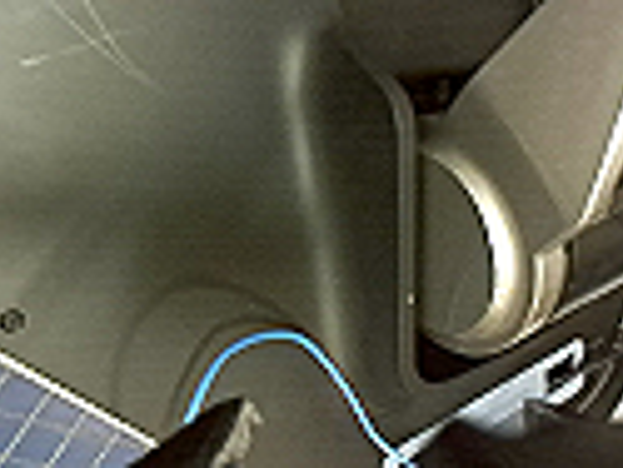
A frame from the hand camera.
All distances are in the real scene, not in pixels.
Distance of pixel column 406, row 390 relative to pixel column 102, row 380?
176 millimeters
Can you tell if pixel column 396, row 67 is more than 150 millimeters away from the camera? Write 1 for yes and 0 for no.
1
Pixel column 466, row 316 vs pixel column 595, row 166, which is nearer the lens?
pixel column 595, row 166
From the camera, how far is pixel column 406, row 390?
278 millimeters
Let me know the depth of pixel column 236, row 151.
209 millimeters
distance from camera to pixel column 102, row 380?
198 millimeters
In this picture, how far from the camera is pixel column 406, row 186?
208 millimeters
